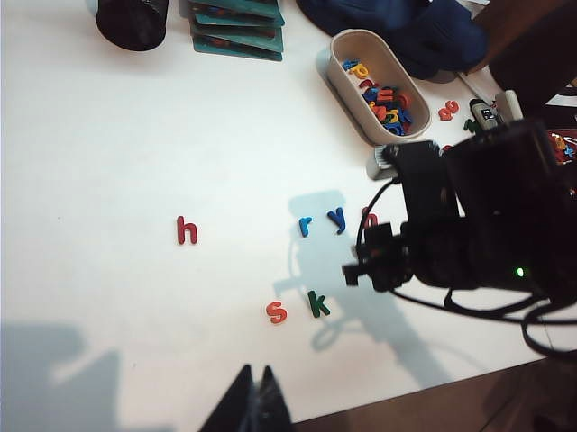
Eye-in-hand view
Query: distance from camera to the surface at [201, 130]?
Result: ~20 in
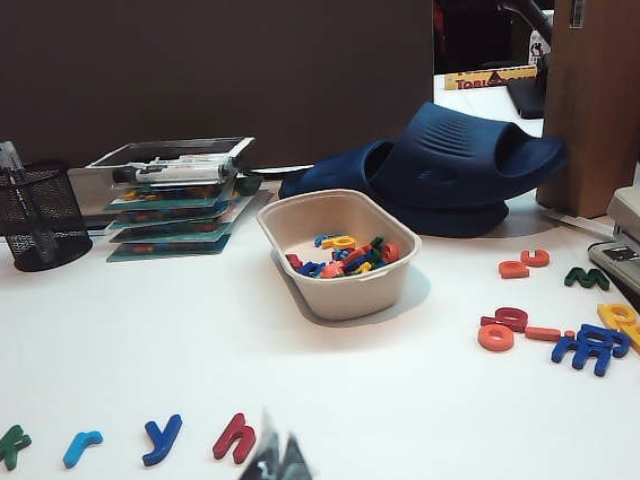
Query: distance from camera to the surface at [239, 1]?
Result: ~25 in
